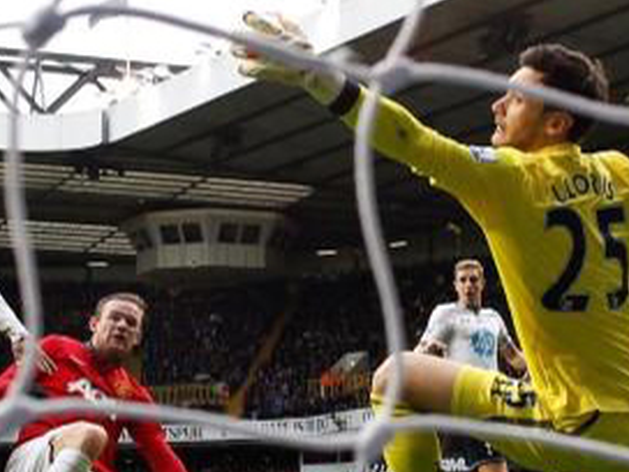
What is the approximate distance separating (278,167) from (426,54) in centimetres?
830

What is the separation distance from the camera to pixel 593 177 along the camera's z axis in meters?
5.02

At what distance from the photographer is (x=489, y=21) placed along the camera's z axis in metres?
23.8

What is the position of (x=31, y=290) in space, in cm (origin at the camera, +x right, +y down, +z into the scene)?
(-56, 11, 342)

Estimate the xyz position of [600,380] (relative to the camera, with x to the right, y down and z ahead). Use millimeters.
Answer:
(828, 419, 5048)

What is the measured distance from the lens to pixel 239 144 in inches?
1245

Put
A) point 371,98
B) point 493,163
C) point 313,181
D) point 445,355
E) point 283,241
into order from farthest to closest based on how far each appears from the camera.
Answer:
1. point 283,241
2. point 313,181
3. point 445,355
4. point 493,163
5. point 371,98

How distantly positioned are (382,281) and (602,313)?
1.50m

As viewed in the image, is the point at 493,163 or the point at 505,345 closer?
the point at 493,163

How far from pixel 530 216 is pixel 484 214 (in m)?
0.13

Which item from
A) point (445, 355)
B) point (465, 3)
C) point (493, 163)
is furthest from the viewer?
point (465, 3)

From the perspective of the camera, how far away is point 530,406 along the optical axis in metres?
5.18

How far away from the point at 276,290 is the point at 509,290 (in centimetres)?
3921

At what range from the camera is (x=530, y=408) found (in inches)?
204

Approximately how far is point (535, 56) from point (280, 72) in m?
1.29

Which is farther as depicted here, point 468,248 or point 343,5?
point 468,248

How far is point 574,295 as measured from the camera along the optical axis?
495 cm

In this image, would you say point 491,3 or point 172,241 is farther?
point 172,241

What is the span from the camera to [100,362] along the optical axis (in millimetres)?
8038

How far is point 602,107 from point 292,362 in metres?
37.3

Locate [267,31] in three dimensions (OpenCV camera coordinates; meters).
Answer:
(-0.11, -0.49, 4.13)

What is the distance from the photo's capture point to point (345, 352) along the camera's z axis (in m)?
40.6

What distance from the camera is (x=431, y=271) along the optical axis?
4030 cm
